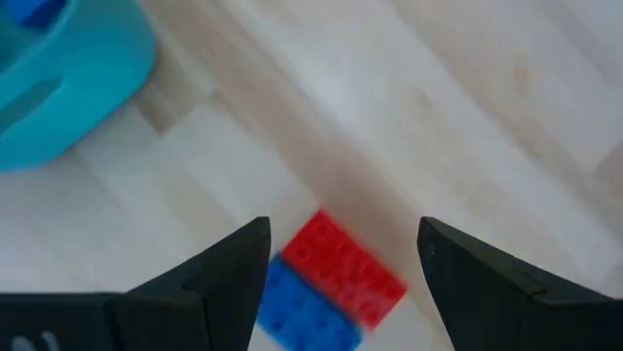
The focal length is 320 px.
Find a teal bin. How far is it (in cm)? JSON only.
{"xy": [76, 66], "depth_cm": 12.1}
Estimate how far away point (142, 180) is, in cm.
18.0
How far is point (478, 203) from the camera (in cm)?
18.5
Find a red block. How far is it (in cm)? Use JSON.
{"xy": [334, 263], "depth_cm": 16.1}
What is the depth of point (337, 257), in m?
0.161
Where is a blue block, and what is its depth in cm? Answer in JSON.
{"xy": [299, 317], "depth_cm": 15.9}
